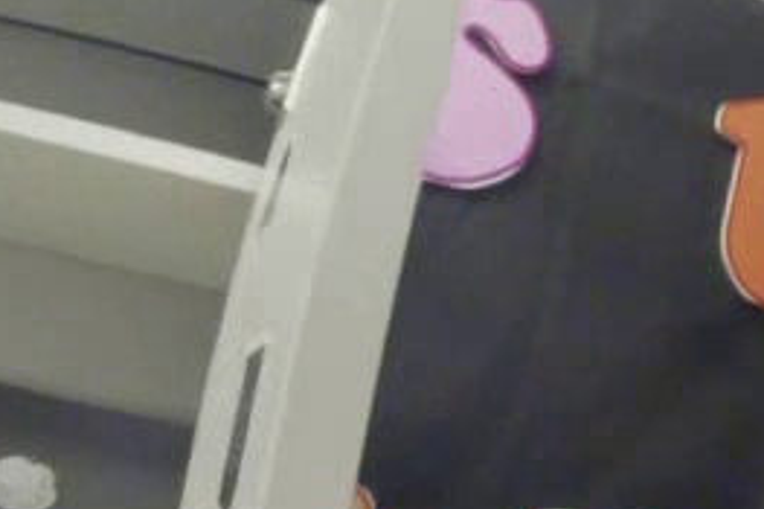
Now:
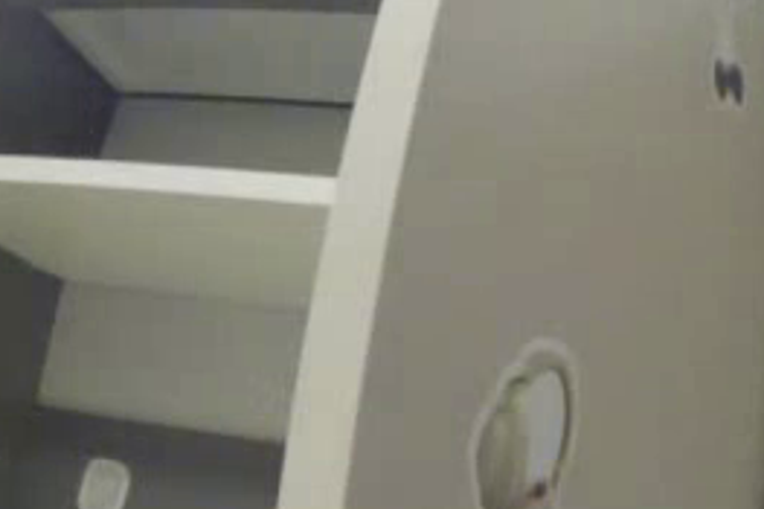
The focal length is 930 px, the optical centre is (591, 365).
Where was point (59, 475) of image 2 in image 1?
out of view
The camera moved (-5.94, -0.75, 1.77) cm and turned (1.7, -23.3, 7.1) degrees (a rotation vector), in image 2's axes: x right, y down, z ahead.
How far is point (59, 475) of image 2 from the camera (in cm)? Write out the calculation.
In image 1: out of view, so can't triangulate
Depth by eye ≈ 62.1 cm
